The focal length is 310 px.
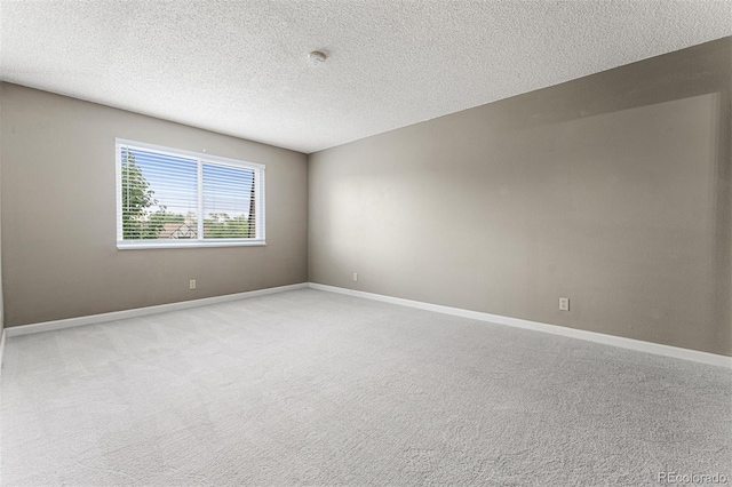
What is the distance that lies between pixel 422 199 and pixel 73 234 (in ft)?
13.5

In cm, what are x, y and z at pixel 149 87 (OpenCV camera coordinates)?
(-219, -158, 314)

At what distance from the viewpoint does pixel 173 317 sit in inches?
150

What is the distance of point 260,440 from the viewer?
1538mm

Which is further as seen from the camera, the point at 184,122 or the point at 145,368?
the point at 184,122

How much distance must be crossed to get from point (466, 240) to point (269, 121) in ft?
9.84

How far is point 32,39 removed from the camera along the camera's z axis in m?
2.36

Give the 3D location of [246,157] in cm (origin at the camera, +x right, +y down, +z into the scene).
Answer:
(-192, -139, 500)

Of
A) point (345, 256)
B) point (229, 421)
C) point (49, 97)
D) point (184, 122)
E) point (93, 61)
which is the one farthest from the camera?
point (345, 256)

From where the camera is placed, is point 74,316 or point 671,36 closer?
point 671,36

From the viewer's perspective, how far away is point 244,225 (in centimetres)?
511

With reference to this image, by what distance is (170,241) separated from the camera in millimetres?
4238

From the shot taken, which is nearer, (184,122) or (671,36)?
(671,36)

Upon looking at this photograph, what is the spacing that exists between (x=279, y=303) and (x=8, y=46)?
11.7 feet

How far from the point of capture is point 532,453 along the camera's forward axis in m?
1.45

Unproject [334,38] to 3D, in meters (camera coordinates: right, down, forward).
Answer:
(-0.24, -1.56, 2.37)

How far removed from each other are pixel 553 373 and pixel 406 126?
3462 millimetres

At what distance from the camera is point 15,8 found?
203 centimetres

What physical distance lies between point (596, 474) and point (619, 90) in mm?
3096

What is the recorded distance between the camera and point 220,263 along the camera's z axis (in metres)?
4.68

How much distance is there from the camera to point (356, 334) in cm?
319

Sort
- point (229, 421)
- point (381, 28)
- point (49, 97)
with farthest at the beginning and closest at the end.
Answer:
1. point (49, 97)
2. point (381, 28)
3. point (229, 421)

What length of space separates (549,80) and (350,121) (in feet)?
7.54
